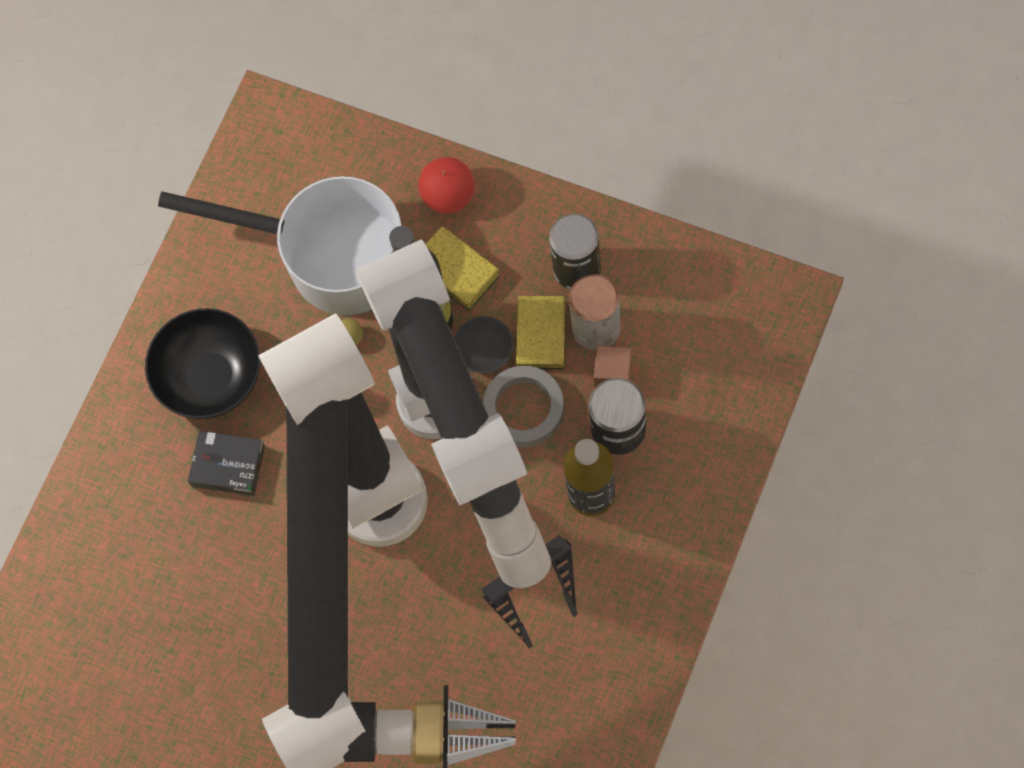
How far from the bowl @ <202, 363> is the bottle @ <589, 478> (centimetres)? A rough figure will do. 60 cm
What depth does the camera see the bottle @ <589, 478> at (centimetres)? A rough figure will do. 275 cm
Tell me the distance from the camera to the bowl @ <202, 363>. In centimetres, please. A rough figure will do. 299 cm
